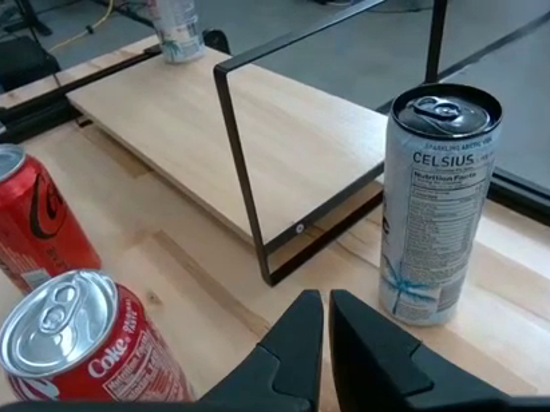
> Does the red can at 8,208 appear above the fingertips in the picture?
yes
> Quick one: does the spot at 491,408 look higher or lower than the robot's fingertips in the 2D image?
lower
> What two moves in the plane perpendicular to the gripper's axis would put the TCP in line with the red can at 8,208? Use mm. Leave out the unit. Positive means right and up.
(-199, -27)
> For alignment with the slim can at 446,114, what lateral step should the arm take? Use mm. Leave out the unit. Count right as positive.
+66
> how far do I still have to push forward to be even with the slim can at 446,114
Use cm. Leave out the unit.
12.7
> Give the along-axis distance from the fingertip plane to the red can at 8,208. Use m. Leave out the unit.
0.181
